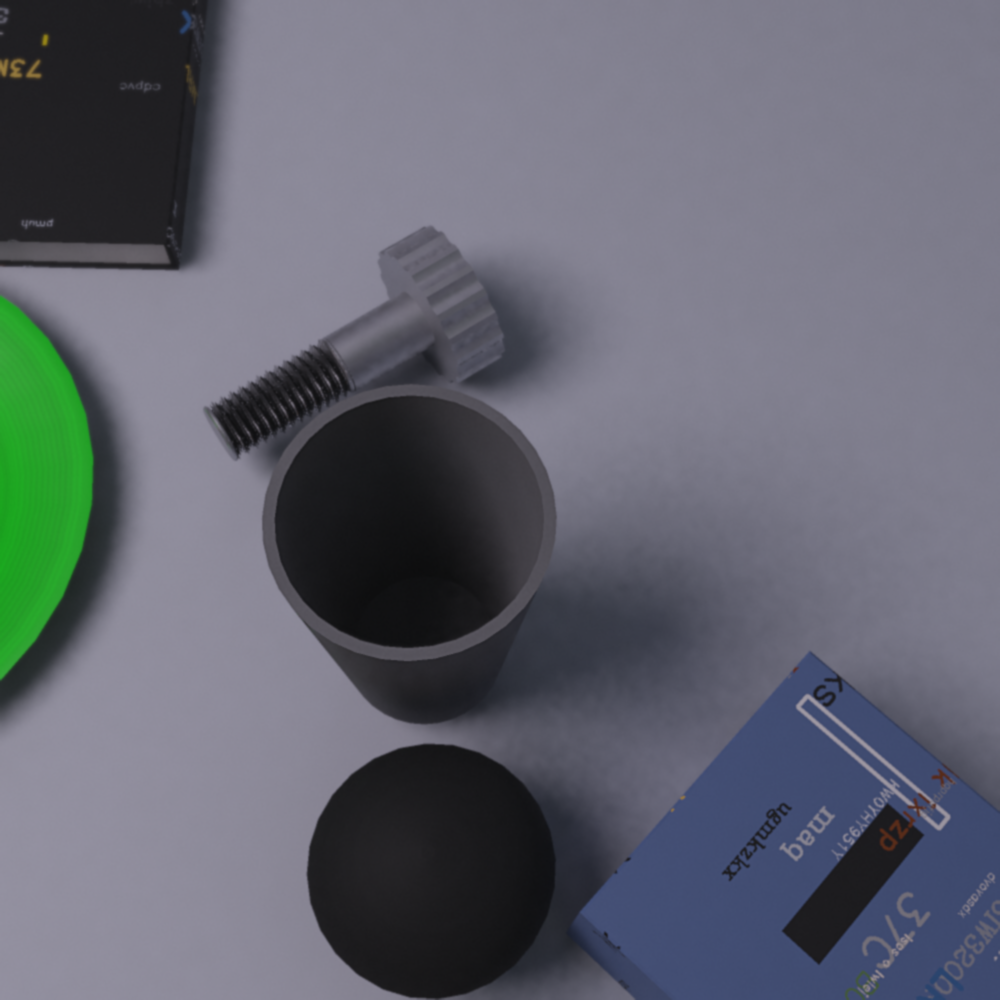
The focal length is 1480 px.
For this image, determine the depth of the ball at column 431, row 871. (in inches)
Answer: Around 14.4 inches.
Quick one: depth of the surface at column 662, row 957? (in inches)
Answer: That's 14.3 inches.
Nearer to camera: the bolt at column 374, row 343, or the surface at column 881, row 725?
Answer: The surface at column 881, row 725 is nearer the lens.
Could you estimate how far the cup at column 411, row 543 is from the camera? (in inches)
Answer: Somewhere near 17.1 inches.
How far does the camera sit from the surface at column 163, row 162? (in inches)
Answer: Roughly 19.5 inches.
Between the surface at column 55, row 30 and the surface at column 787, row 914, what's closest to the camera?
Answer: The surface at column 787, row 914, by the look of it.
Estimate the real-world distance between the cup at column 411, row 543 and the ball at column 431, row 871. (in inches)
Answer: About 4.2 inches apart.
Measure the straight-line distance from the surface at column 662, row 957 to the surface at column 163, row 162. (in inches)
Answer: Around 11.9 inches, point to point.
